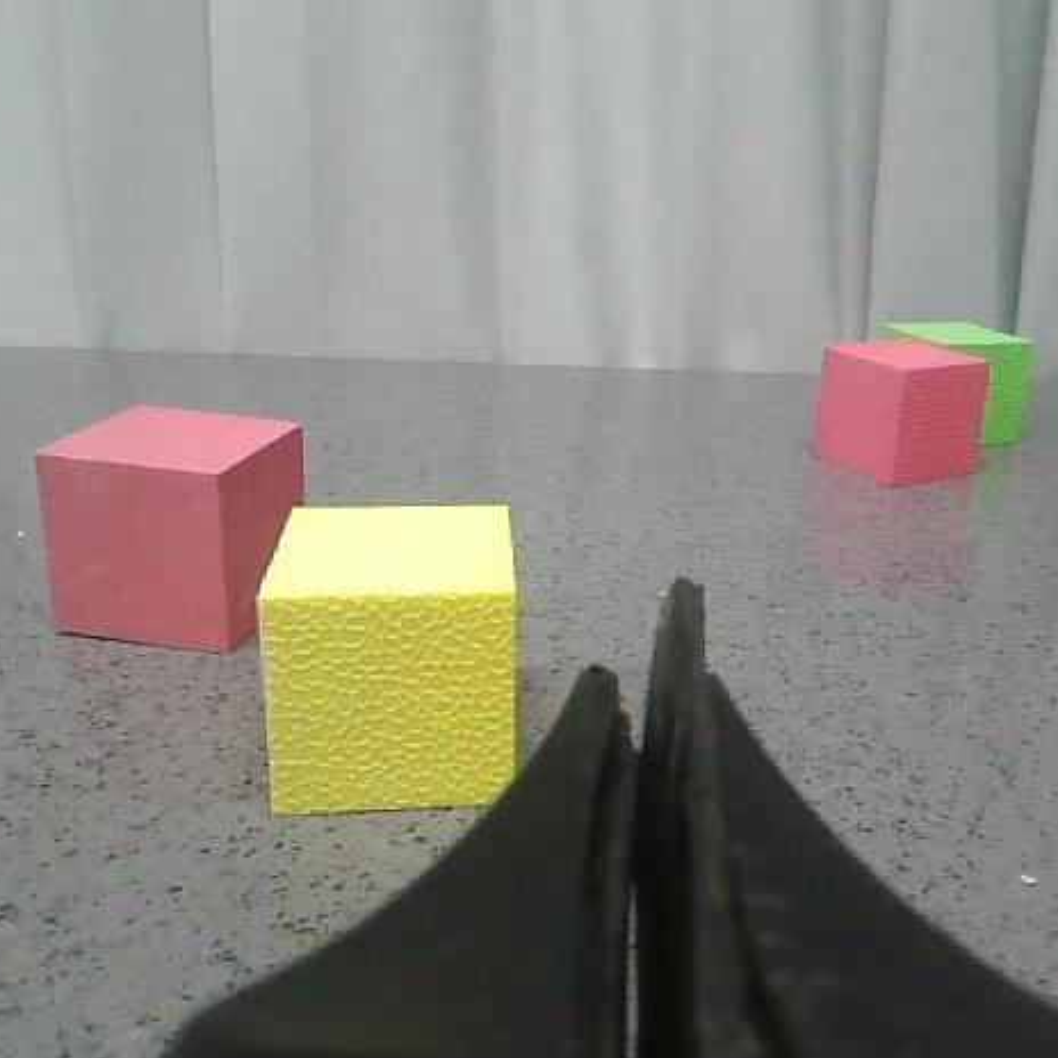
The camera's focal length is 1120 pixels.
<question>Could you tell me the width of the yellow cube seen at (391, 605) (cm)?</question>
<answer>5.9 cm.</answer>
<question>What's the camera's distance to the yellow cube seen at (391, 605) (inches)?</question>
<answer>10.4 in.</answer>
